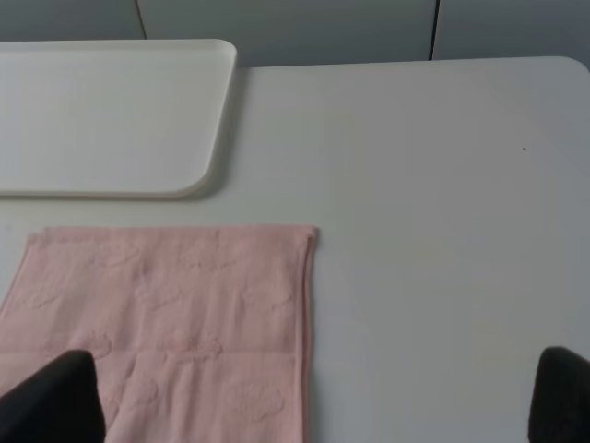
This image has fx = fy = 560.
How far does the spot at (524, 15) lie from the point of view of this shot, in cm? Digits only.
71.9

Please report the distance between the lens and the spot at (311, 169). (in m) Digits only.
0.543

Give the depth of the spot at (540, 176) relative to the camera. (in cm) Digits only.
52.6

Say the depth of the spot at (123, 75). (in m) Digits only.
0.671

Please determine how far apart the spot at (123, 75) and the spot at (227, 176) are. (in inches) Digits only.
9.0

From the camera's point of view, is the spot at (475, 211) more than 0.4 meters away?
Yes.

